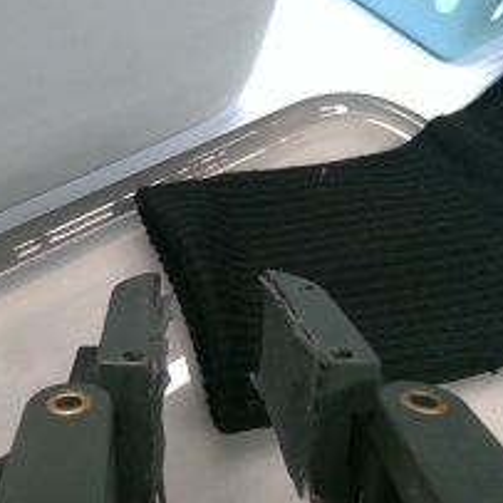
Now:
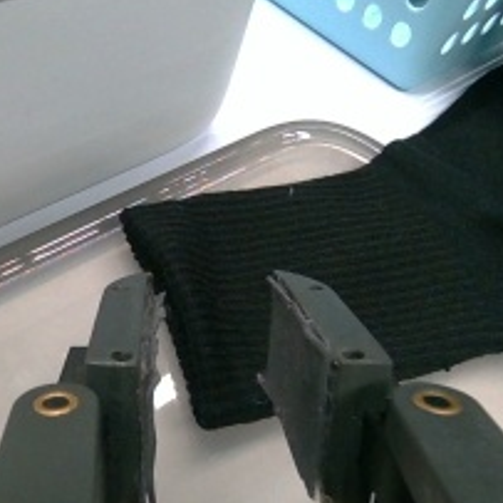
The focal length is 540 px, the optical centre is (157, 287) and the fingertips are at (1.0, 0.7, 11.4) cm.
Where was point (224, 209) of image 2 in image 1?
[248, 190]
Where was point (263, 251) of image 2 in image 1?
[291, 237]
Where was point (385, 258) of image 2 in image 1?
[426, 247]
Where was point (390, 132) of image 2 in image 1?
[434, 107]
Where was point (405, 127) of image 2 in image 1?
[452, 100]
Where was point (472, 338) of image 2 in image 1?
out of view
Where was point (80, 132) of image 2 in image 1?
[97, 104]
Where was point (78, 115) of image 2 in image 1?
[94, 84]
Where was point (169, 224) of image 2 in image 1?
[188, 206]
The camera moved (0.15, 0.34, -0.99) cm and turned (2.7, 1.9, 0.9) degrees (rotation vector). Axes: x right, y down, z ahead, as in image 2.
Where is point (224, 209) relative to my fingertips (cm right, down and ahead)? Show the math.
Same point in image 1: (248, 190)
Lens distortion: small
With the camera's turn undone = (248, 190) rotated by (-2.7, -1.9, -0.9) degrees = (228, 215)
Parallax in y = 215 - 209 = 6 px, too small to triangulate
Depth ≈ 16.8 cm
Right of the camera = (x - centre x) · depth / focal length = (224 - 157) · 16.8 / 540 = 2.1 cm
Down from the camera = (y - centre y) · depth / focal length = (209 - 287) · 16.8 / 540 = -2.4 cm
Offset = (right, down, depth) - fingertips = (2.1, -2.4, 16.8) - (1.0, 0.7, 11.4) = (1.1, -3.1, 5.4) cm
Between the fingers? no
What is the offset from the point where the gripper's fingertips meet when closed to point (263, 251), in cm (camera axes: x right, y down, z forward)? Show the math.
Same point in image 1: (291, 237)
Lens distortion: small
With the camera's turn undone = (291, 237) rotated by (-2.7, -1.9, -0.9) degrees = (271, 261)
Parallax in y = 261 - 251 = 10 px
Pixels from centre = 261 - 287 = -26 px
Depth = (focal length · move down - pixels from centre · move ahead) / parallax = (540 · 0.34 - (-26) · (-0.99)) / 10 = (183.6 - 25.74) / 10 = 157.86 / 10 = 15.8 cm
Right of the camera = (x - centre x) · depth / focal length = (263 - 157) · 15.8 / 540 = 3.1 cm
Down from the camera = (y - centre y) · depth / focal length = (251 - 287) · 15.8 / 540 = -1.1 cm
Offset = (right, down, depth) - fingertips = (3.1, -1.1, 15.8) - (1.0, 0.7, 11.4) = (2.1, -1.8, 4.4) cm
Between the fingers? no
